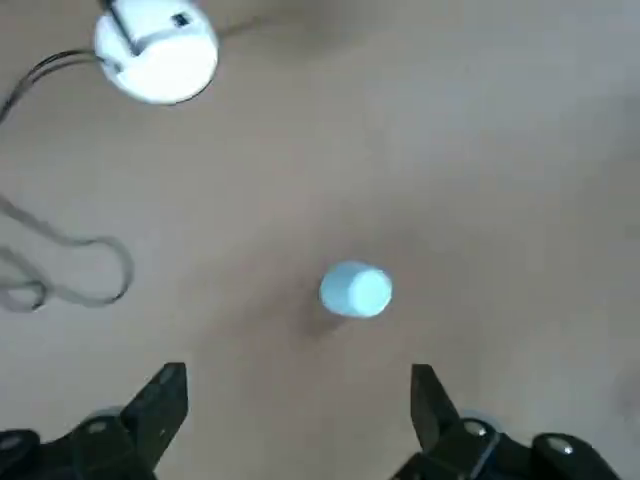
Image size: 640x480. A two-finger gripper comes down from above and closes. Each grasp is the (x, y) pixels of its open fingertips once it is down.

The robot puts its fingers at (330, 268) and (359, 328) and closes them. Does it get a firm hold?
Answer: Yes

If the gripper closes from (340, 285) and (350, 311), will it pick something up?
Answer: No

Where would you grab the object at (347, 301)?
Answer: [[350, 322], [362, 259]]

